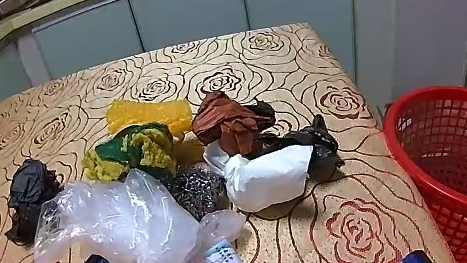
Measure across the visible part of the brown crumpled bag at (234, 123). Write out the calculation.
True size ~ 5.0 cm
Opposite edges: (199, 107), (256, 133)
Size in the image = sqrt((256 - 199)**2 + (133 - 107)**2) = 63 px
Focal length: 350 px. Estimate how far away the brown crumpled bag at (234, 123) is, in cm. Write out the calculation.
Distance = focal length * true size / size in the image = 350 * 5.0 / 63 = 27.8 cm
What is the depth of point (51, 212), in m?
0.21
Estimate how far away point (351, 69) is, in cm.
130.0
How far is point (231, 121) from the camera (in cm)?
26.6
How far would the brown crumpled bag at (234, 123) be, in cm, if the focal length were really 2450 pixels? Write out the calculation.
Distance = focal length * true size / size in the image = 2450 * 5.0 / 63 = 194.4 cm
